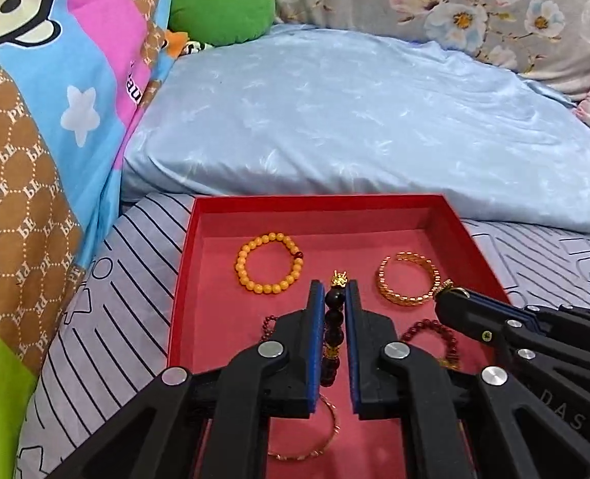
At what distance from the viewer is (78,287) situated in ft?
0.805

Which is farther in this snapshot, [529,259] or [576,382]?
[529,259]

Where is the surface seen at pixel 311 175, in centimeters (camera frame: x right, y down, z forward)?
(1.7, -6.6, 31.7)

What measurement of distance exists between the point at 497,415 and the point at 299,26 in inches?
40.53

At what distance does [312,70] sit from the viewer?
1.825ft

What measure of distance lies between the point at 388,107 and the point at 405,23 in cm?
60.5

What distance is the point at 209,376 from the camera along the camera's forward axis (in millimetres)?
78

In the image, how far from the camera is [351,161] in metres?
0.332

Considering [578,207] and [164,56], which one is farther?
[164,56]

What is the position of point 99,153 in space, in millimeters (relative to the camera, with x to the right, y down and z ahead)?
(-213, -85, 282)

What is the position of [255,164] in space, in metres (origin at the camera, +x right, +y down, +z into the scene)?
(-0.042, -0.077, 0.321)

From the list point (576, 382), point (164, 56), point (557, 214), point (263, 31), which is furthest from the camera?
point (263, 31)

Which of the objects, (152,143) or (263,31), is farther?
(263,31)

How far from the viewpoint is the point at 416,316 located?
240mm

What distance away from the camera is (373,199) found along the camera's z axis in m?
0.277

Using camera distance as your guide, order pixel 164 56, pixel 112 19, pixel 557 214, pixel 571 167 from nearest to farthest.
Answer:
pixel 112 19 → pixel 557 214 → pixel 571 167 → pixel 164 56

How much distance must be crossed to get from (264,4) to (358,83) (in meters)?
0.478

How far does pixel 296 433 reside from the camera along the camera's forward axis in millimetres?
177

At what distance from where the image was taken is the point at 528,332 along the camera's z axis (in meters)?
0.098

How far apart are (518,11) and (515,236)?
910 millimetres

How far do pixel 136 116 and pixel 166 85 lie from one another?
0.141 m

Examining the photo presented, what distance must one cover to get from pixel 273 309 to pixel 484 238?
0.239 meters

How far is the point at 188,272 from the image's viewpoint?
0.733 feet
